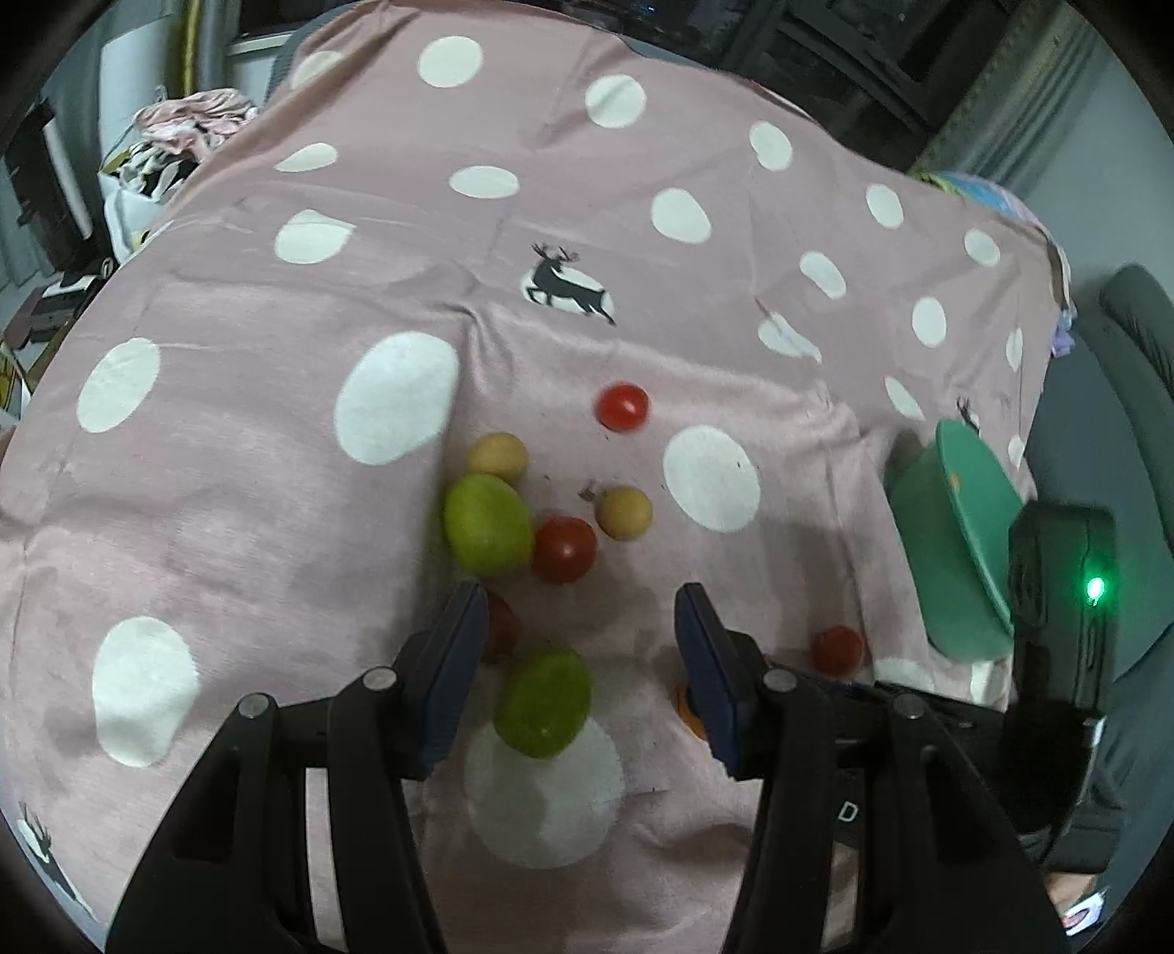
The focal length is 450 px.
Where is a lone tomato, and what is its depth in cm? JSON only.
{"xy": [622, 406], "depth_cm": 24.0}
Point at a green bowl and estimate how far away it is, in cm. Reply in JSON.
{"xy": [954, 544], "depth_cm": 20.8}
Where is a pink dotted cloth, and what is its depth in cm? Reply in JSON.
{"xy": [294, 412], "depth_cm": 18.4}
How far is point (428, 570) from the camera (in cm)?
15.5
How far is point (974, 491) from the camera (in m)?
0.311
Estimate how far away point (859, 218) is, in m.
0.447
